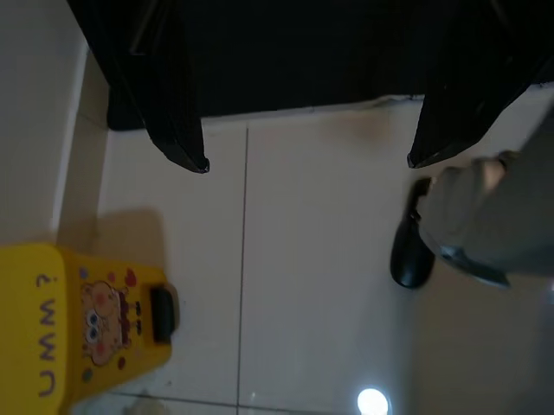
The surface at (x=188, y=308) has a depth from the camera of 57.6 cm.
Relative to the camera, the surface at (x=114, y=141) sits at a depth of 62.8 cm.
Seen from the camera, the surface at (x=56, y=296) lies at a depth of 32.5 cm.
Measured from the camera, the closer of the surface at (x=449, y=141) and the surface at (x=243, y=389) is the surface at (x=449, y=141).
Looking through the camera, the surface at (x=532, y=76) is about 6.8 cm away.
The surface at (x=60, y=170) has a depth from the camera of 53.3 cm.
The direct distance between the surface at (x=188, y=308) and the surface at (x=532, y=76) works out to 57.8 cm.
